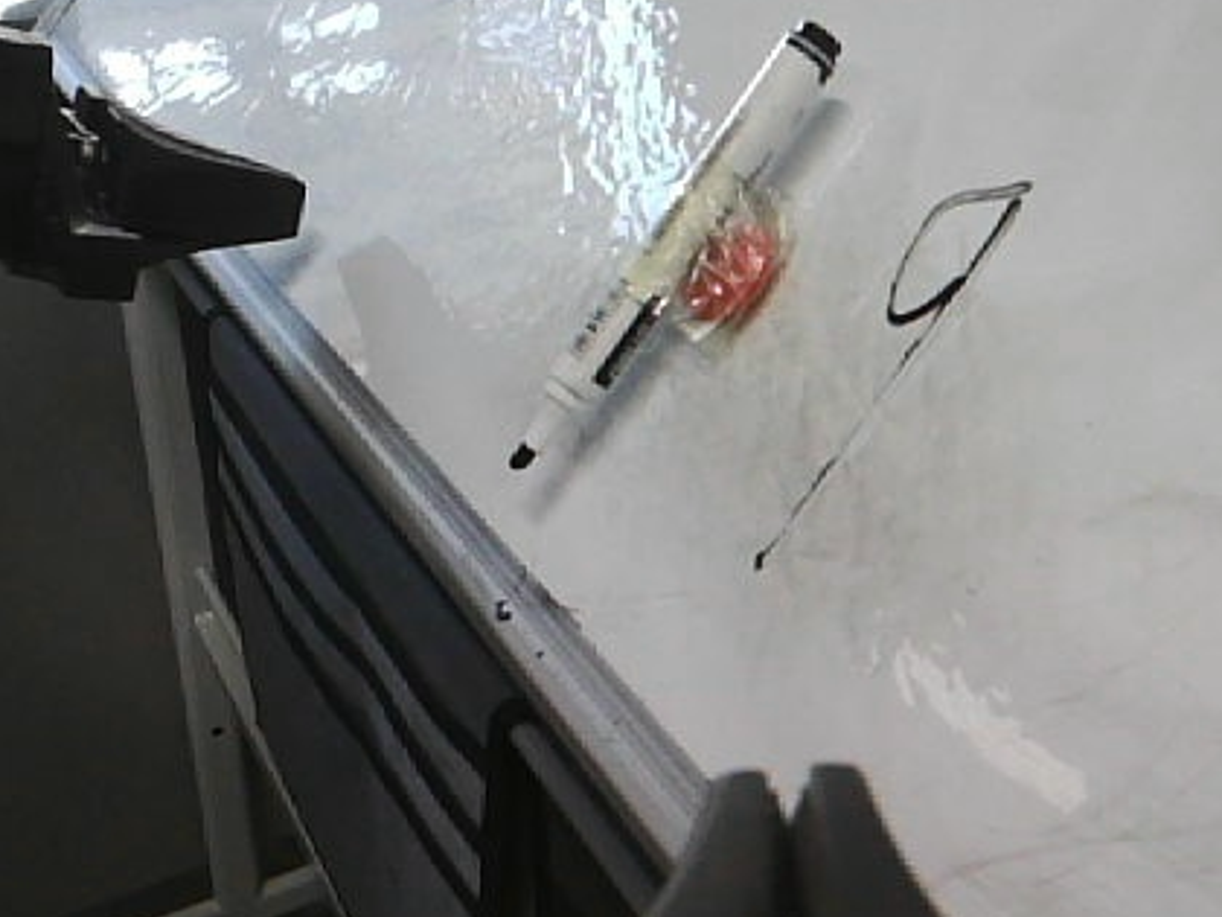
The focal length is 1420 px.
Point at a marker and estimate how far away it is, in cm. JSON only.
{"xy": [769, 109], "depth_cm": 36.2}
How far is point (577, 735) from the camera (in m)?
0.336
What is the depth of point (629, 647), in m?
0.346
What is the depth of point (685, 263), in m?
0.365
